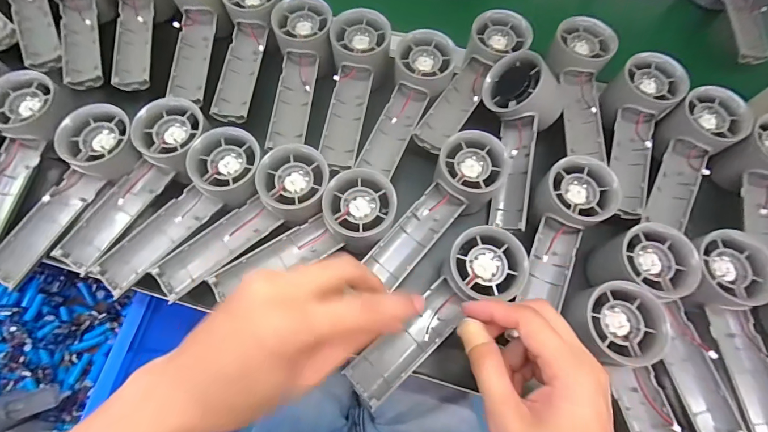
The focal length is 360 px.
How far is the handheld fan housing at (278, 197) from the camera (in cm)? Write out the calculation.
Edges: (150, 273), (327, 164)
True span ~ 16.9 cm
Span in pixels = sqrt((327 - 150)**2 + (273 - 164)**2) = 208 px
Depth = focal length * true span / span in pixels = 360 * 16.9 / 208 = 29.2 cm
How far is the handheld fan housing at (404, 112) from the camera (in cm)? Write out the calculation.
Edges: (436, 30), (386, 177)
True span ~ 14.5 cm
Span in pixels = sqrt((436 - 386)**2 + (177 - 30)**2) = 155 px
Depth = focal length * true span / span in pixels = 360 * 14.5 / 155 = 33.7 cm
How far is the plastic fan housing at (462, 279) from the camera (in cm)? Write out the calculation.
Edges: (347, 378), (518, 241)
True span ~ 16.7 cm
Span in pixels = sqrt((518 - 347)**2 + (378 - 241)**2) = 219 px
Depth = focal length * true span / span in pixels = 360 * 16.7 / 219 = 27.5 cm
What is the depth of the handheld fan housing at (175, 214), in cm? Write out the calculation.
Edges: (252, 136), (114, 294)
True span ~ 17.2 cm
Span in pixels = sqrt((252 - 114)**2 + (294 - 136)**2) = 210 px
Depth = focal length * true span / span in pixels = 360 * 17.2 / 210 = 29.5 cm
